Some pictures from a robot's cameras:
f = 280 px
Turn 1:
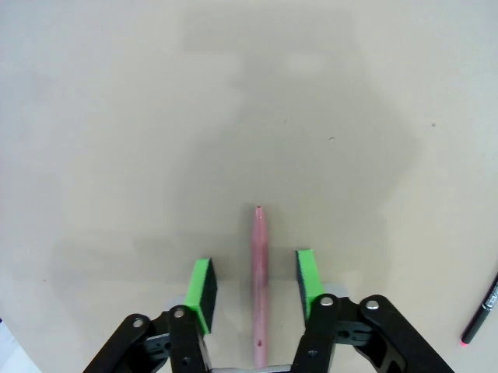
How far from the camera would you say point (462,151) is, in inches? 5.0 in
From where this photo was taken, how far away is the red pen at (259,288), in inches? 6.3 in
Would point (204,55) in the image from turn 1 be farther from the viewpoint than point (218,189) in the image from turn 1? nope
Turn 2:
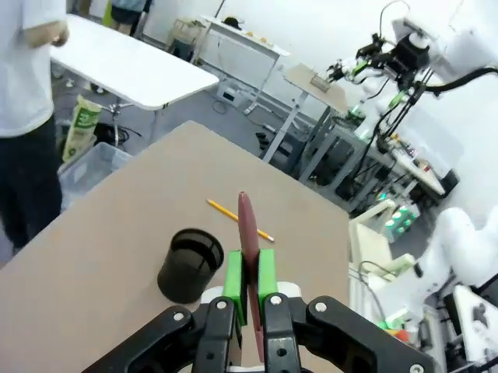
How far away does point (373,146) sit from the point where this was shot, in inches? 90.1 in
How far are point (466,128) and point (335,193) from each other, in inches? 101.7 in
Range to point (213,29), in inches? 122.9 in
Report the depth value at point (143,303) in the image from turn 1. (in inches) 7.0 in
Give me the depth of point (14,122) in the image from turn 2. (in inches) 23.1 in
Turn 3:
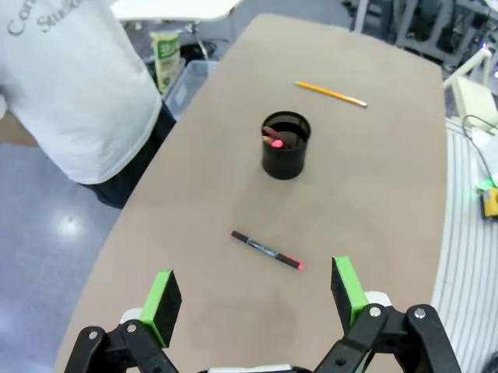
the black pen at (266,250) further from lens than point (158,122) nope
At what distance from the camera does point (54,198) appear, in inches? 64.6 in
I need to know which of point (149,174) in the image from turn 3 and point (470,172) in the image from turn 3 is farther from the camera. point (470,172) in the image from turn 3
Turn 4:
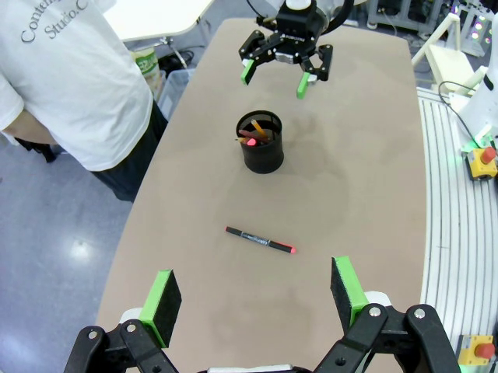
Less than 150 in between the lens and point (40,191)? yep
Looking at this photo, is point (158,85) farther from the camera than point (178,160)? yep
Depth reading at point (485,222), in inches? 22.8 in
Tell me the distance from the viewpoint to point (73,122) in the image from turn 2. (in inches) 57.3 in
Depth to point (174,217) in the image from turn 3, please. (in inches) 19.9 in
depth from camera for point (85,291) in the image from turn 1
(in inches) 7.1 in
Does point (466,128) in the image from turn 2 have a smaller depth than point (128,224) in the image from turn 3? nope
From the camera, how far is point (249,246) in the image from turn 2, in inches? 5.6 in
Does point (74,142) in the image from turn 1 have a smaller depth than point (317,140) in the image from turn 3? yep
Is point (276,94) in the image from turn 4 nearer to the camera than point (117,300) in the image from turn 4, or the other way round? point (117,300) in the image from turn 4
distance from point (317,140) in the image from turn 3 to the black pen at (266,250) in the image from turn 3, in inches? 9.8 in
